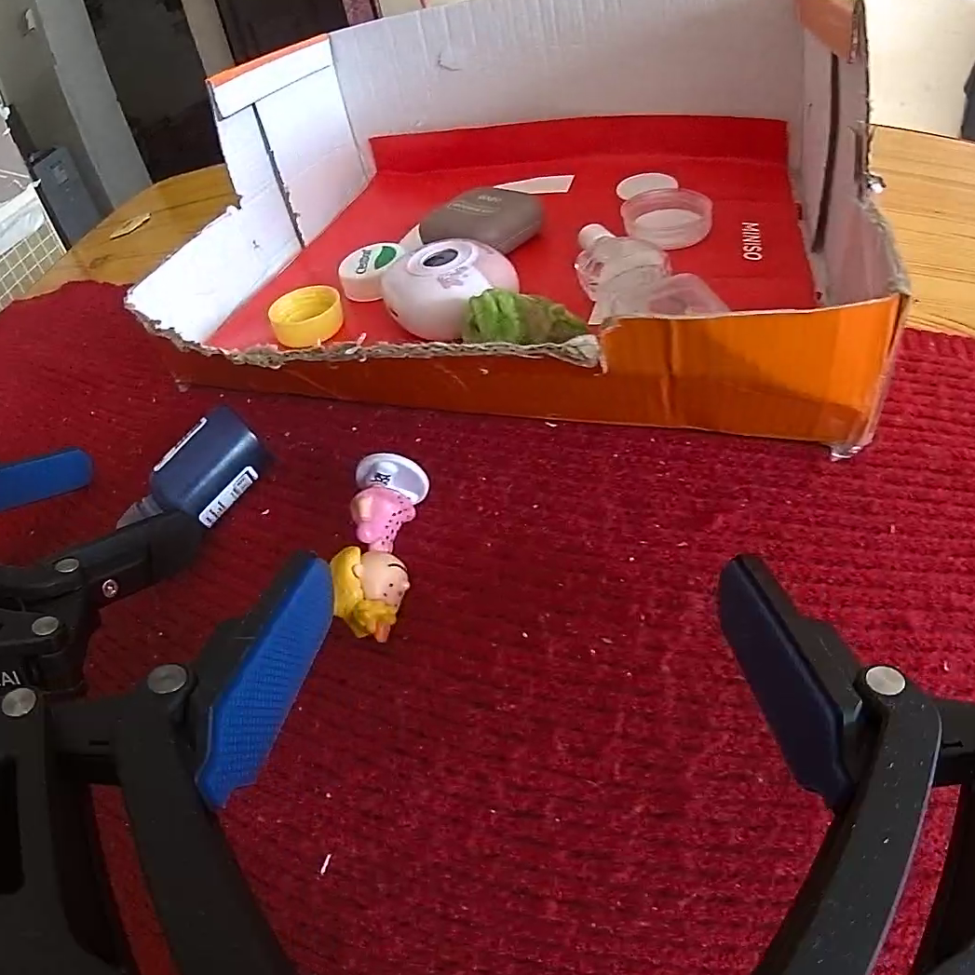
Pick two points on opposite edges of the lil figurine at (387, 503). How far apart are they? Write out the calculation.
Actual size ≈ 1.7 cm
Endpoints: (356, 485), (412, 518)
Size in pixels = sqrt((412 - 356)^2 + (518 - 485)^2) = 65 px
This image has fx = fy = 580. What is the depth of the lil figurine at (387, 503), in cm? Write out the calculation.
Distance = focal length * actual size / size in pixels = 580 * 1.7 / 65 = 15.2 cm
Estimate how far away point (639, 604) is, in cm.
13.0
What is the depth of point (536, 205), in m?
0.249
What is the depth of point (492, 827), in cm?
9.7
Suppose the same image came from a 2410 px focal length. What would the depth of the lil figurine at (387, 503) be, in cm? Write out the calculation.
Distance = focal length * actual size / size in pixels = 2410 * 1.7 / 65 = 63.0 cm
